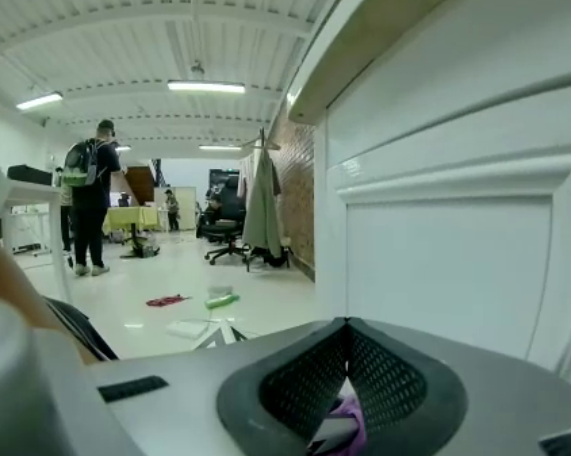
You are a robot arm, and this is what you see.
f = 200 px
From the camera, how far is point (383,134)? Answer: 15.0 centimeters
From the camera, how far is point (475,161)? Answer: 7.4 centimeters
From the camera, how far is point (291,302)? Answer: 145.7 centimeters
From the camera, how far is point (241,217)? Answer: 287.4 centimeters
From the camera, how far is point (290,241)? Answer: 258.3 centimeters
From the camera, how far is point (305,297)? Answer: 154.8 centimeters
